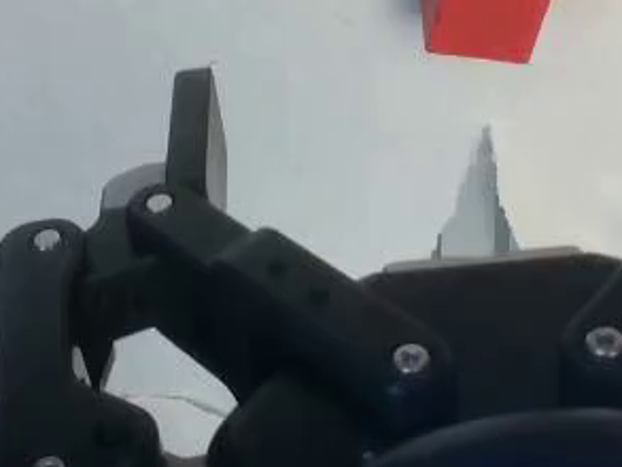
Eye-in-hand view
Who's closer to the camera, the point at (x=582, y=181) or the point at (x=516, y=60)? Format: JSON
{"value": "point at (x=516, y=60)"}
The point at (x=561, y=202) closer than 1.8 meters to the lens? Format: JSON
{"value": true}
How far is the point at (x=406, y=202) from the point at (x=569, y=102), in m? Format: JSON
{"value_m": 0.109}
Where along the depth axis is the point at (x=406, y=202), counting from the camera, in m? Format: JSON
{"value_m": 0.736}
